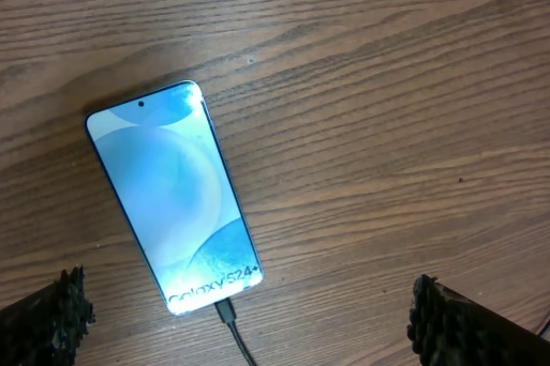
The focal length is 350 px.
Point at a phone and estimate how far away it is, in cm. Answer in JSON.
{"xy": [151, 134], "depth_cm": 22.4}
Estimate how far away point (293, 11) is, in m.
0.233
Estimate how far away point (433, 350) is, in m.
0.089
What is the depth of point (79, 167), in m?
0.228
